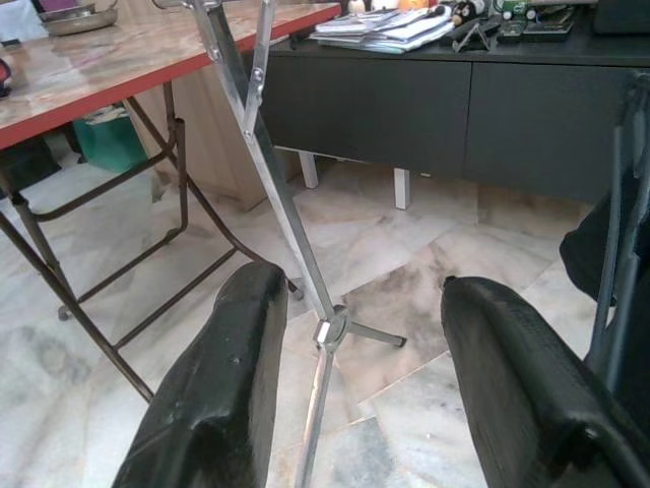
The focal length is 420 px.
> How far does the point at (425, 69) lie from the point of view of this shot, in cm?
103.2 centimeters, roughly.
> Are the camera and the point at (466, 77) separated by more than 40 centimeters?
Yep.
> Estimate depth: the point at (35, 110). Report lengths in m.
About 0.509 meters from the camera.
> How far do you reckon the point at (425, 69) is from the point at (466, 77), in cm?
About 10.7 centimeters, straight-line.
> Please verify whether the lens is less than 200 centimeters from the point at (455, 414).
Yep.
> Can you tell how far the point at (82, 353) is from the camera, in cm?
I'd estimate 115.5 centimeters.
